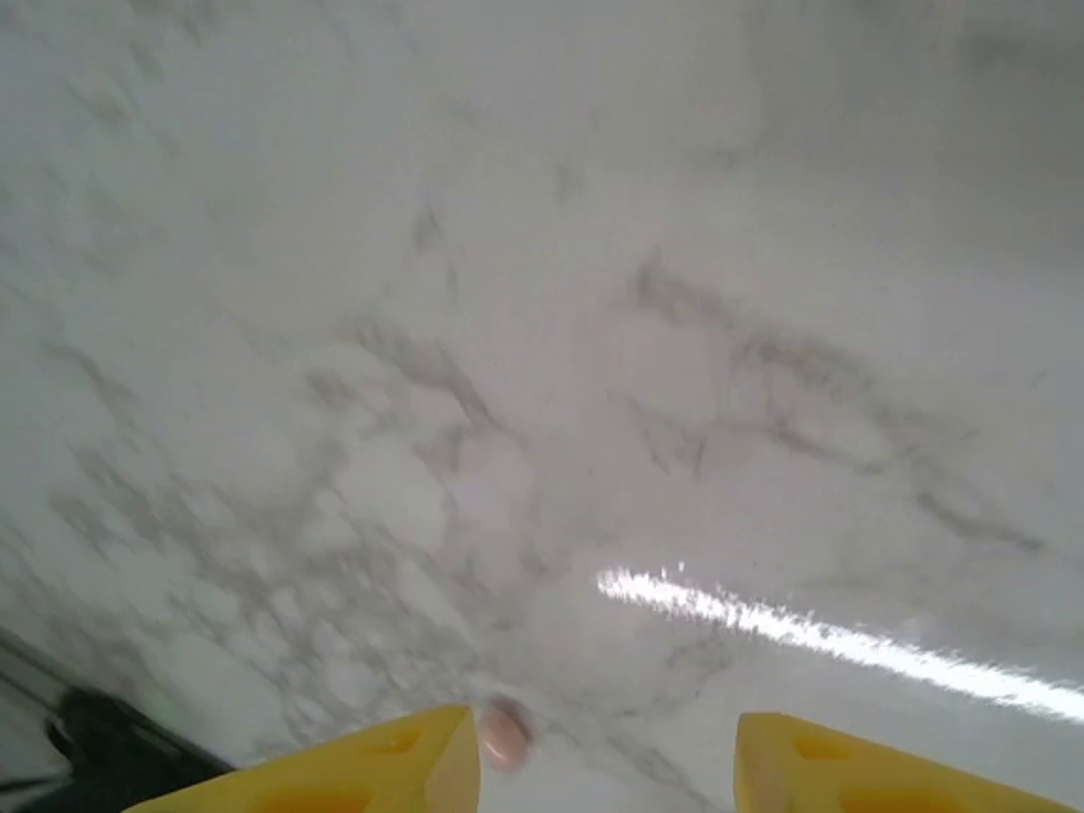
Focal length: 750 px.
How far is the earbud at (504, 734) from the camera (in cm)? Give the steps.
Physical size ~ 2.5 cm
Edges: (493, 701), (516, 768)
Size in pixels = sqrt((516 - 493)**2 + (768 - 701)**2) = 71 px
Distance = focal length * physical size / size in pixels = 750 * 2.5 / 71 = 26.4 cm
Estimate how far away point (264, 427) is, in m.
0.32
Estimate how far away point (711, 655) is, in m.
0.23
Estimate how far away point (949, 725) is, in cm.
19.5
